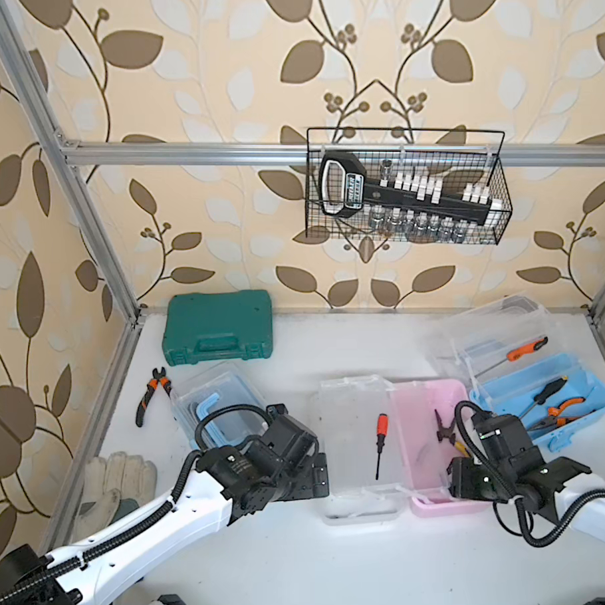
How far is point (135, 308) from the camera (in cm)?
125.6
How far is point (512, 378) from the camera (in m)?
1.011
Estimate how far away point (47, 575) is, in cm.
41.6
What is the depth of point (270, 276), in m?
1.186
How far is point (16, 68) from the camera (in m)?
0.809
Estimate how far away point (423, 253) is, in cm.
112.8
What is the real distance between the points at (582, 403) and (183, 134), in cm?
97.0
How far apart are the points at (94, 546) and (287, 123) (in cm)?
77.4
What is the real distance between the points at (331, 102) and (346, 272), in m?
0.397
